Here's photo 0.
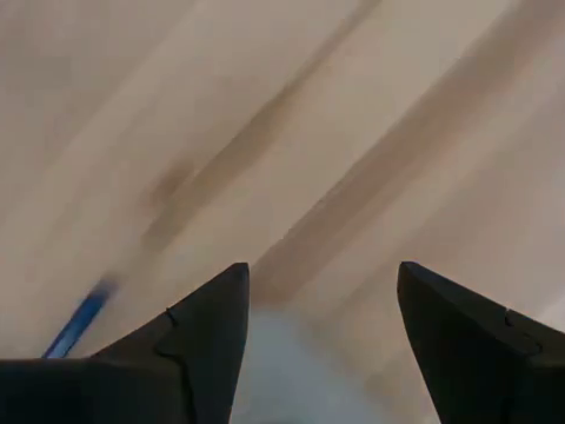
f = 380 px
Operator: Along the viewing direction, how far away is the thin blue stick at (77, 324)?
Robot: 17.3 cm
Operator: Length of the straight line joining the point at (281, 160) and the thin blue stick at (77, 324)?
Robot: 11.8 cm
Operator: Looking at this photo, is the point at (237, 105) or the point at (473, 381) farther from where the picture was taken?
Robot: The point at (237, 105)
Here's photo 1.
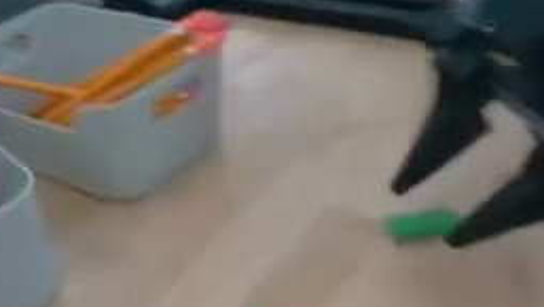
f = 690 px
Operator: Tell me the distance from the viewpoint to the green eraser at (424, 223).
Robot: 44.6 cm
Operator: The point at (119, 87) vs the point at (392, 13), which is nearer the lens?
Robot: The point at (119, 87)
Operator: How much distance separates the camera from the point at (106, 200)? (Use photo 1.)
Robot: 49.6 cm
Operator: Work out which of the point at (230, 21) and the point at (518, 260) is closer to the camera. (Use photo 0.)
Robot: The point at (230, 21)
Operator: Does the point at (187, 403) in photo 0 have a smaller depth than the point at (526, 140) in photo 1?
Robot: Yes
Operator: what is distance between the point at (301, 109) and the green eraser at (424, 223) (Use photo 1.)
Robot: 19.0 cm
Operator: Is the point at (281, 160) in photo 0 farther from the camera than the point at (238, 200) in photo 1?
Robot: No
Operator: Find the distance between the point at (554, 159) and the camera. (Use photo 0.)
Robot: 19.5 cm
